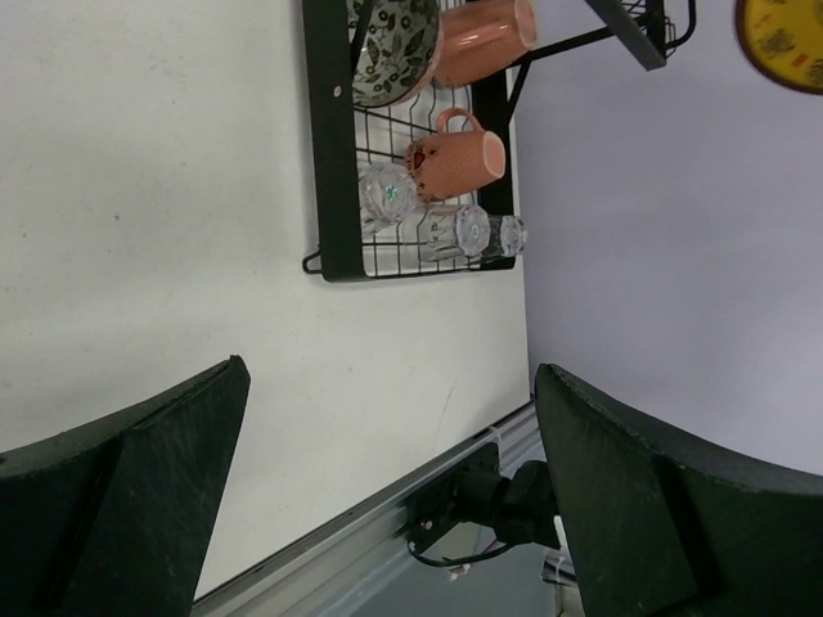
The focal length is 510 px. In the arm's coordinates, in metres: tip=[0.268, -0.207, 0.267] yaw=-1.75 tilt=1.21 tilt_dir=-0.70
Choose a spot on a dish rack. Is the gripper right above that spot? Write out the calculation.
Dish rack: at (352, 138)
Going straight down, the gripper lands at: (65, 354)
Offset right in the picture ~ 0.164 m
Offset up in the picture ~ 0.171 m
Picture right, in the arm's axes = (cos(yaw), sin(yaw)) = (cos(-1.75), sin(-1.75)) = (-0.178, -0.984)
Picture up, in the arm's axes = (-sin(yaw), cos(yaw)) = (0.984, -0.178)
Move = offset right * picture right + offset up * picture up = 0.164 * (-0.178, -0.984) + 0.171 * (0.984, -0.178) = (0.139, -0.192) m
Target = tip + move = (0.268, -0.207) + (0.139, -0.192) = (0.407, -0.399) m
Length of the move = sqrt(0.139**2 + (-0.192)**2) = 0.237 m
Lined up (within 0.02 m)? 0.237 >= 0.02, so no
